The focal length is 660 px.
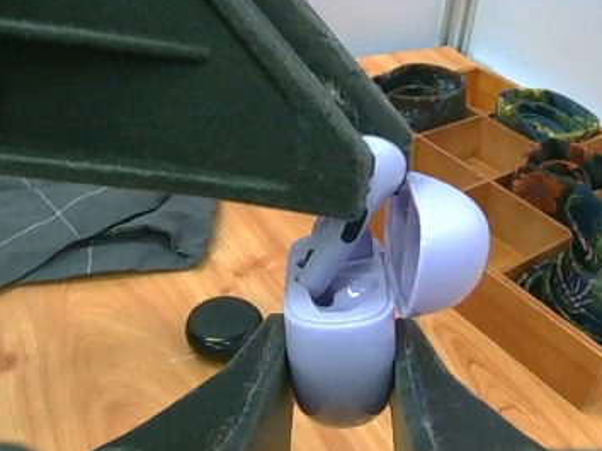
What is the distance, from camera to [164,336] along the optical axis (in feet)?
1.427

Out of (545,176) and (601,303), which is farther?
(545,176)

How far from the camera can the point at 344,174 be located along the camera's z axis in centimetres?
11.2

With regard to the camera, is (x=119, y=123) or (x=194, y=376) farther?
(x=194, y=376)

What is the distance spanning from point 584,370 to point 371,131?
12.27 inches

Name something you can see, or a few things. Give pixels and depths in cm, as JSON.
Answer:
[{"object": "lavender charging case", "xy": [342, 337], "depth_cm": 11.3}, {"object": "black puck", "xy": [223, 329], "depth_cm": 41.5}]

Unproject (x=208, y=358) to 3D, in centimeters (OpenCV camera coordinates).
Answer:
(-5.6, 8.2, 41.2)

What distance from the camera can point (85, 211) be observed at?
0.500 m

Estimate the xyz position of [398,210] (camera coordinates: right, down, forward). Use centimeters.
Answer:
(2.0, -0.3, 13.3)

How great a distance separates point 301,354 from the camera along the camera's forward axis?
0.117 metres

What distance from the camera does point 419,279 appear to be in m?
0.114

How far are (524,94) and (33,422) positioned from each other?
1.635 feet

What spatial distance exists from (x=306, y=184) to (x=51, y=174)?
0.044 metres

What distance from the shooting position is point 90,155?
0.400 ft

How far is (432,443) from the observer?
0.078 meters

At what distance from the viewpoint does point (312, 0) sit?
2.611 ft

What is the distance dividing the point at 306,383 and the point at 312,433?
0.895 feet

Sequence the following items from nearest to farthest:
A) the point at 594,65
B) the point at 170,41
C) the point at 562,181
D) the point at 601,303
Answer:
the point at 170,41 → the point at 601,303 → the point at 562,181 → the point at 594,65
